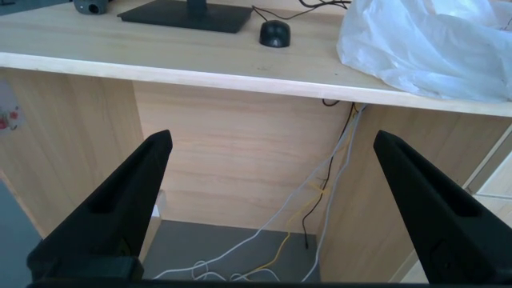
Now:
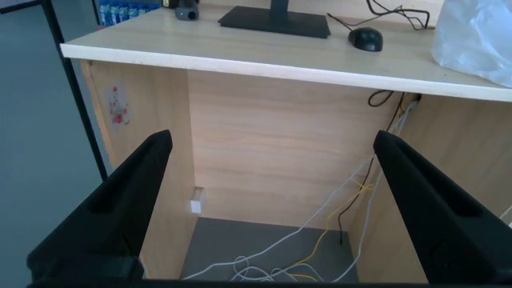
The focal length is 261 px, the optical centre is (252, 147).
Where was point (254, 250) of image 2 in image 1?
[214, 254]
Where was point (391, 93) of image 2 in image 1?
hidden
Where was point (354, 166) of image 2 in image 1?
[314, 167]
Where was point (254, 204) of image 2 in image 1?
[215, 206]
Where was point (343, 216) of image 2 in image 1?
[307, 218]
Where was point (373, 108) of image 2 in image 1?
[329, 107]
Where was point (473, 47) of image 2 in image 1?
[368, 42]
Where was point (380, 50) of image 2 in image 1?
[287, 45]
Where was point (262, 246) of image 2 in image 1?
[223, 249]
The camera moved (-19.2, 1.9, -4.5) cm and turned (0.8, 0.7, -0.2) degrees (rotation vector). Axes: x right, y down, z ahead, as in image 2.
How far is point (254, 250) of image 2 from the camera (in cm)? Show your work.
In image 1: (214, 254)
Lens distortion: small
Without the rotation = (214, 254) rotated by (-0.8, -0.7, 0.2) degrees = (210, 258)
Shift in x = 210 - 254 = -44 px
Pixels from centre = 210 - 252 = -42 px
Depth = (focal length * move right - pixels from centre * move ahead) / shift = (261 * (-19.2) - (-42) * (-4.5)) / (-44) = (-5011.2 - 189) / (-44) = -5200.2 / (-44) = 118.2 cm
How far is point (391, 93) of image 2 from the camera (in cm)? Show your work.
In image 1: hidden, so can't triangulate
Estimated depth ≈ 89.3 cm
